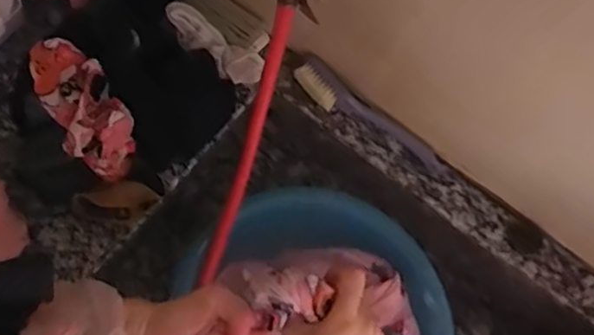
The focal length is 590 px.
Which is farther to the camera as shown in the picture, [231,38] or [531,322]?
[531,322]

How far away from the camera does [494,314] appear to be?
98.3cm

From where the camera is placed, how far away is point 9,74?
74.9 centimetres

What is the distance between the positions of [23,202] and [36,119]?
0.107m

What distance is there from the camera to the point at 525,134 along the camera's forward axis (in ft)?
2.334

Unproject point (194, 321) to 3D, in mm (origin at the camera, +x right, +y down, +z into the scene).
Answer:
(-86, 126, 485)

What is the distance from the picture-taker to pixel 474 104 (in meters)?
0.716

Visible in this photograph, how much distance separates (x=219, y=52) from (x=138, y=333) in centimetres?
40.0

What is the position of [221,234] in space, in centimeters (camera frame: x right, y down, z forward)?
(-9.9, 8.5, 76.1)

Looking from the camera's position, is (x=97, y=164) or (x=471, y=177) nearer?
(x=97, y=164)

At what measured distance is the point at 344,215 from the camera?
2.739ft

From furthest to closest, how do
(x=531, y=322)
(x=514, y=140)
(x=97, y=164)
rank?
1. (x=531, y=322)
2. (x=514, y=140)
3. (x=97, y=164)

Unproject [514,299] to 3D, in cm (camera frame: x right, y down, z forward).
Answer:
(32.8, 20.1, 99.2)

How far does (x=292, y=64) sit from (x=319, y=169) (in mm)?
237

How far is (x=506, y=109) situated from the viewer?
2.310 ft

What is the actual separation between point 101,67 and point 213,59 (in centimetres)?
15.5

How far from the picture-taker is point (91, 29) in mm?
698

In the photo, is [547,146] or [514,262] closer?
[547,146]

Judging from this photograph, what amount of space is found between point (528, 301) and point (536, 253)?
0.740 feet

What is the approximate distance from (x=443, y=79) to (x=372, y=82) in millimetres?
89

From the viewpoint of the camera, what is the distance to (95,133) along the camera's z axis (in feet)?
2.063

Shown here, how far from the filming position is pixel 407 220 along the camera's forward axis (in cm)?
99.2

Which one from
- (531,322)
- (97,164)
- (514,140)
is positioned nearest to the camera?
(97,164)
